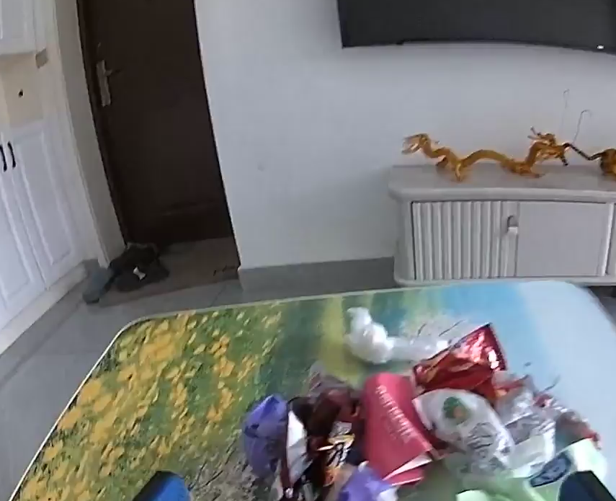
Weighing the spot at pixel [568, 403] against the spot at pixel [542, 215] for camera distance, the nearer is the spot at pixel [568, 403].
Weighing the spot at pixel [365, 442] against the spot at pixel [485, 19] for camera distance, the nearer is the spot at pixel [365, 442].
Weighing the spot at pixel [315, 280] against the spot at pixel [73, 99] for camera distance, the nearer is the spot at pixel [315, 280].
